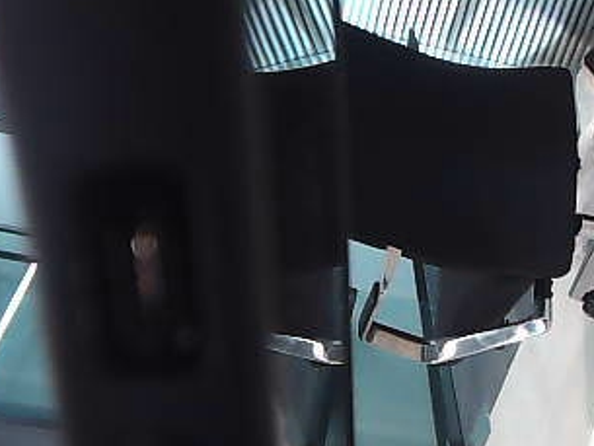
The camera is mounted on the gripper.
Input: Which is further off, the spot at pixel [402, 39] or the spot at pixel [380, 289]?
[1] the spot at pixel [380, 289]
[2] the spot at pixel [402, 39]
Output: 2
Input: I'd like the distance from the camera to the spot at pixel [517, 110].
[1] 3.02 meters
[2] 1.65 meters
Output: 2
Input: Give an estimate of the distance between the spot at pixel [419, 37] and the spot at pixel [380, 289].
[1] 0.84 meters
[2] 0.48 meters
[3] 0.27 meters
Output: 1
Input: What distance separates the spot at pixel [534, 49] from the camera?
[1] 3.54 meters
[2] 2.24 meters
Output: 2
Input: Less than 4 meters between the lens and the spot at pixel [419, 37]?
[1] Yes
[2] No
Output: 1
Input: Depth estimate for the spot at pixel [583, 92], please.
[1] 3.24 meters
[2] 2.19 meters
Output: 2
